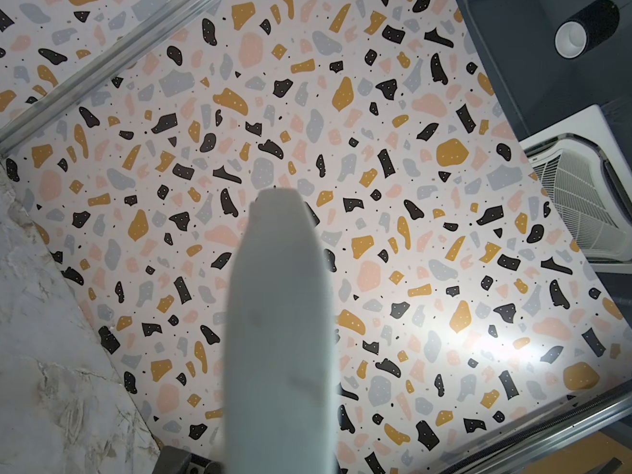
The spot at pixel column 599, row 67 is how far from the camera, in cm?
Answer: It's about 259.1 centimeters away.
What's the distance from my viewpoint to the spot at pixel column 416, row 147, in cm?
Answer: Approximately 72.8 centimeters.
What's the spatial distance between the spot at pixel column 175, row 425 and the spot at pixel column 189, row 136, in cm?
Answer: Around 57.5 centimeters, point to point.
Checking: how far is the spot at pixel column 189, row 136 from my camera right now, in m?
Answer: About 0.661 meters from the camera.
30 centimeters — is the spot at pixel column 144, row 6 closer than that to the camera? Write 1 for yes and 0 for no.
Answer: 0
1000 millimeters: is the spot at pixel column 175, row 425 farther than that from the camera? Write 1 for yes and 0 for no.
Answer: 0
